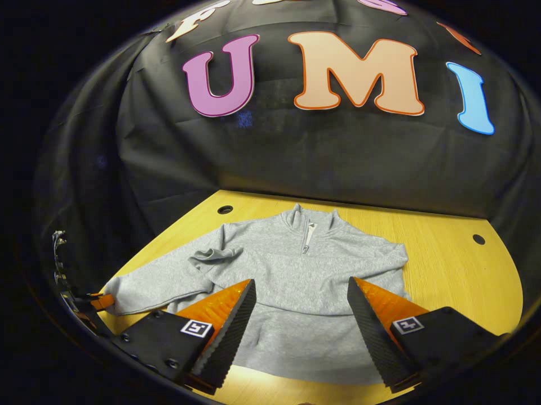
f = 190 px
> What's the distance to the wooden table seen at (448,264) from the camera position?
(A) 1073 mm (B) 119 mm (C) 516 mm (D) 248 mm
D
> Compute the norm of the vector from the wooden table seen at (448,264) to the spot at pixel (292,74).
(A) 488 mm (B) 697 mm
B
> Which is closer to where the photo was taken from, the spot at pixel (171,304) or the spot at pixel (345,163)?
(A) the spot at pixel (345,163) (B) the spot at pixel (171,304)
B
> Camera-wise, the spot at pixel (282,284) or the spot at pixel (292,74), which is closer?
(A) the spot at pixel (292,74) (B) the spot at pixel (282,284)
B
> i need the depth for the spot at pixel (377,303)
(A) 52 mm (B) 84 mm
B
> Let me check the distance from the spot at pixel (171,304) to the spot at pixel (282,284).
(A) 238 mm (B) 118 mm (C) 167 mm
A
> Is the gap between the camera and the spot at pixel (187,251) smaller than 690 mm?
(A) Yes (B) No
A
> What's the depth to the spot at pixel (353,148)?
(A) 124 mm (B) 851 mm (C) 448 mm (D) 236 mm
C
